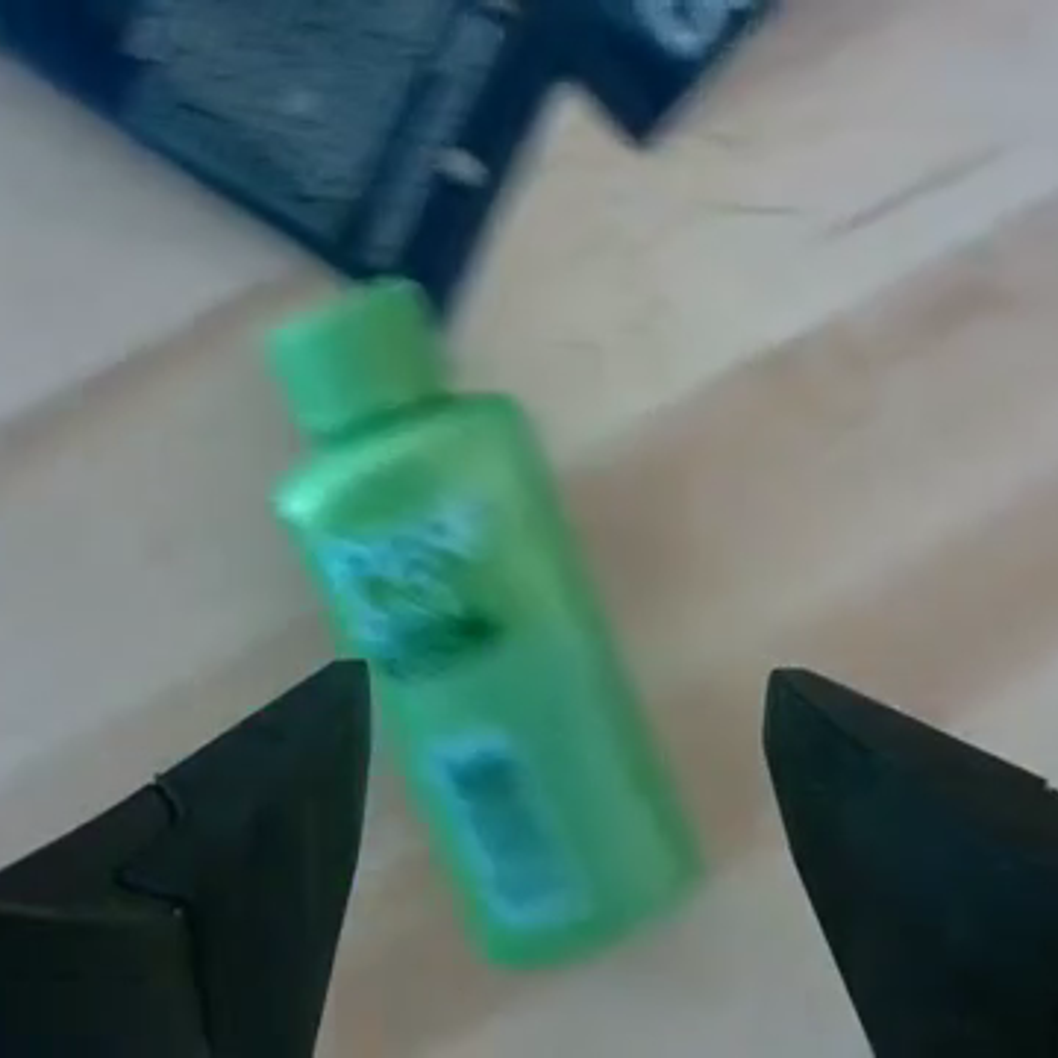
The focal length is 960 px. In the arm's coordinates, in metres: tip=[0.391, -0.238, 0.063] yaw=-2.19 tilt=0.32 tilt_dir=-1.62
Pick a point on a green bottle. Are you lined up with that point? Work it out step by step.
Green bottle: at (474, 721)
Spot straight below the gripper: (526, 658)
Error right in the picture: about -0.006 m
Error up in the picture: about -0.008 m
Picture right, in the arm's axes = (cos(yaw), sin(yaw)) = (cos(-2.19), sin(-2.19)) = (-0.580, -0.814)
Picture up, in the arm's axes = (-sin(yaw), cos(yaw)) = (0.814, -0.580)
Move = error right * picture right + error up * picture up = -0.006 * (-0.580, -0.814) + (-0.008) * (0.814, -0.580) = (-0.003, 0.010) m
Target = tip + move = (0.391, -0.238) + (-0.003, 0.010) = (0.388, -0.228) m
Length of the move = sqrt((-0.003)^2 + 0.010^2) = 0.010 m
Lined up (within 0.02 m)? 0.010 < 0.02, so yes
